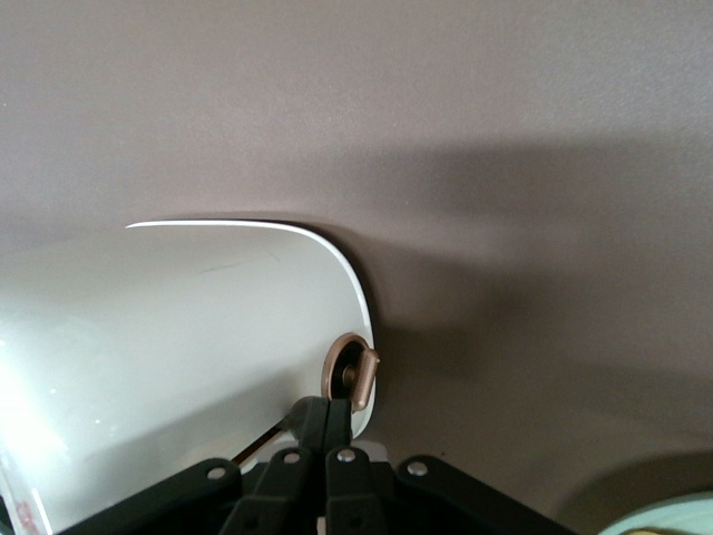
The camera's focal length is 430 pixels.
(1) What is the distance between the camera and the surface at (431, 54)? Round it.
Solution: 8 in
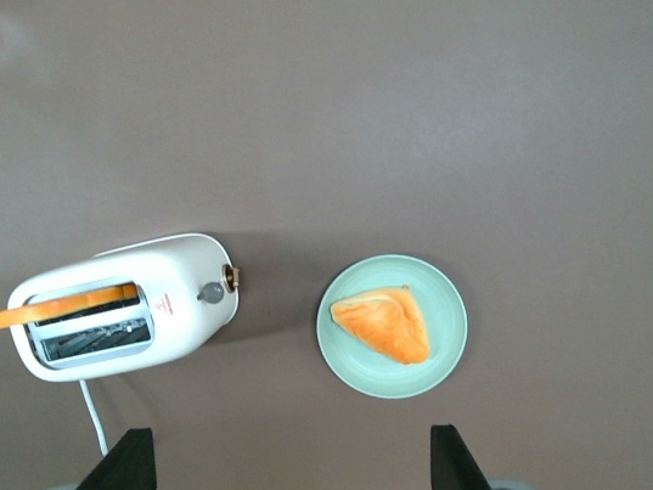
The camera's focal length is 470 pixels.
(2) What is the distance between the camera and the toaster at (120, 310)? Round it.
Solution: 20 in
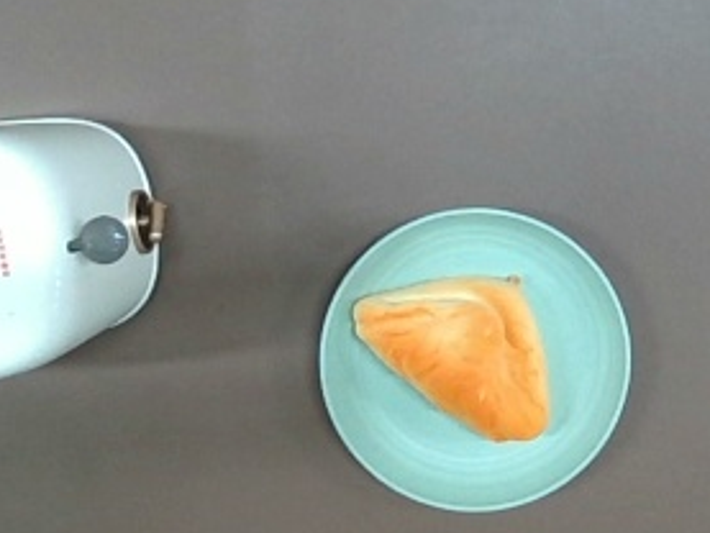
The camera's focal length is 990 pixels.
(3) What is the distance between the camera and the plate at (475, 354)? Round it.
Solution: 24 in
